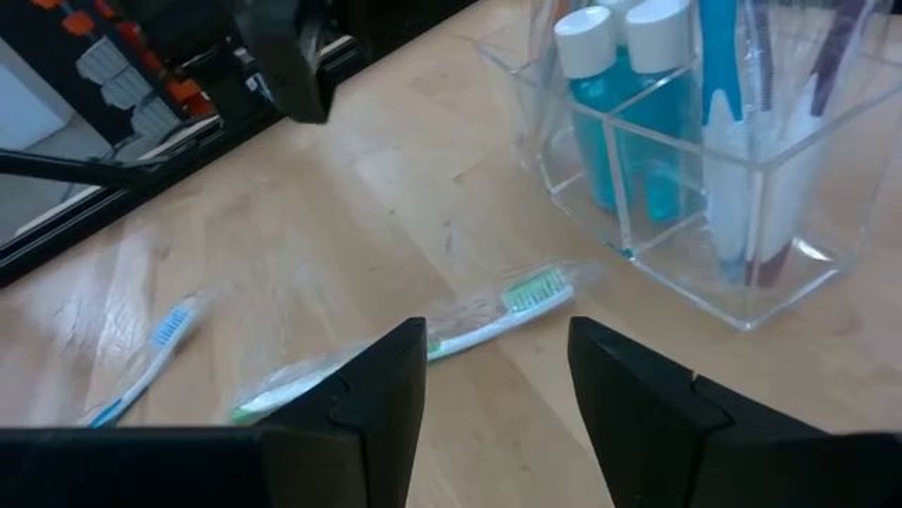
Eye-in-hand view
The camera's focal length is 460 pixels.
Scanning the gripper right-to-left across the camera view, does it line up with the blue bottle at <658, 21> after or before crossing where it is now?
Before.

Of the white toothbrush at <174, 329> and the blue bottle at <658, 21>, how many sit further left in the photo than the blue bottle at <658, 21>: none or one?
One.

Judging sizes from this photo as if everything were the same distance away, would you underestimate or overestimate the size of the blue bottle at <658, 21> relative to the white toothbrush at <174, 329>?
Overestimate.

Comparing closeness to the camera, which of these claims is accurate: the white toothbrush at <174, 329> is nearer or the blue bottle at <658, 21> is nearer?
The blue bottle is nearer.

